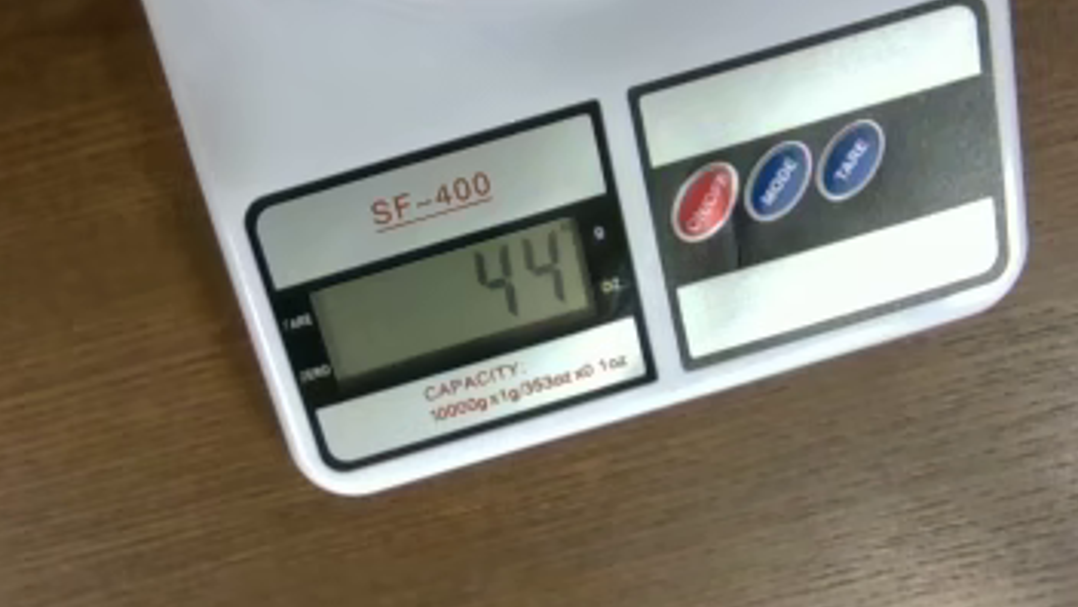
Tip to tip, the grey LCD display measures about 2.1 inches.
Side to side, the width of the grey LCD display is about 0.7 inches.
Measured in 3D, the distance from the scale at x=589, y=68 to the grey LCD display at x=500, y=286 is 1.7 inches.
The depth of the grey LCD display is 7.5 inches.
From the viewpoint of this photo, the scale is 7.1 inches away.
